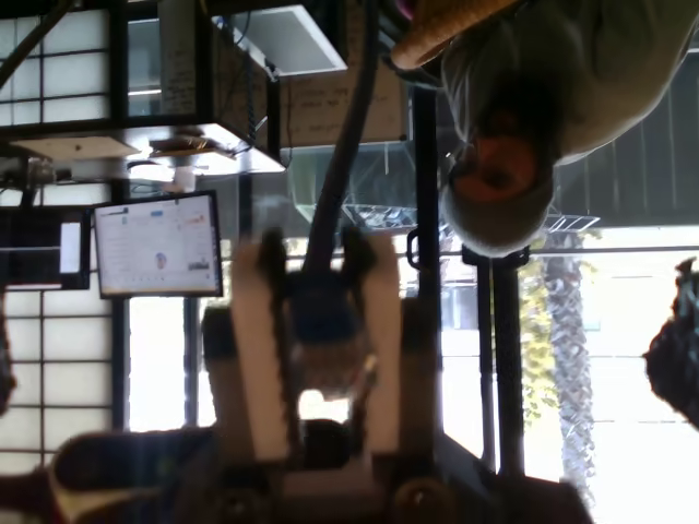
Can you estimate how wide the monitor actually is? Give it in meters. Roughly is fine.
Close to 0.3 m.
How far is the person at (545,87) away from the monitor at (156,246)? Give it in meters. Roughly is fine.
approx 1.4 m
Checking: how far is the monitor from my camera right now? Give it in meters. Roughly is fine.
About 2.1 m from the camera.
